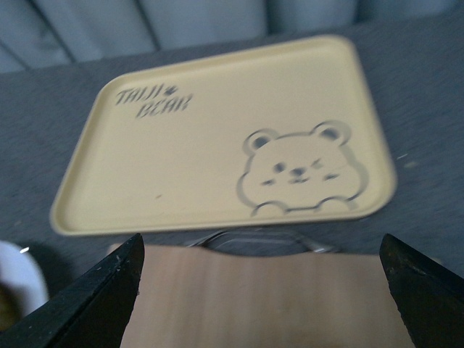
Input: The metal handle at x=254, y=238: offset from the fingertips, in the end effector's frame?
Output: 0.9cm to the right, 8.1cm down, 9.2cm forward
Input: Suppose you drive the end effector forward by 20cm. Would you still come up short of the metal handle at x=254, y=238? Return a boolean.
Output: False
